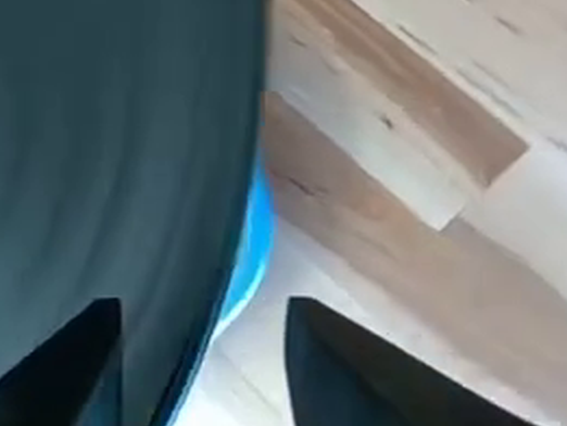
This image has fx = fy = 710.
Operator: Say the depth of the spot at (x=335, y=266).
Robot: 0.292 m
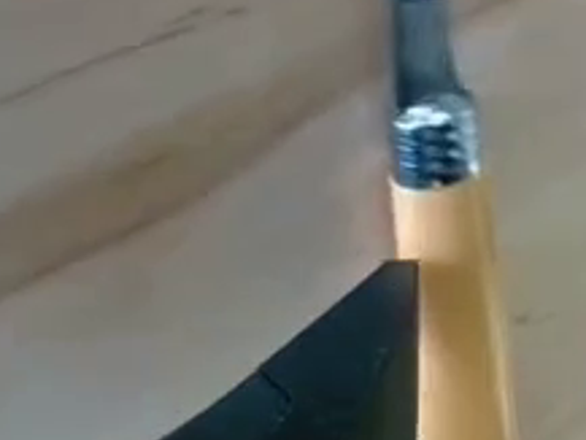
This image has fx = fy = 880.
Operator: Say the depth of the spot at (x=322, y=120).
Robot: 0.110 m
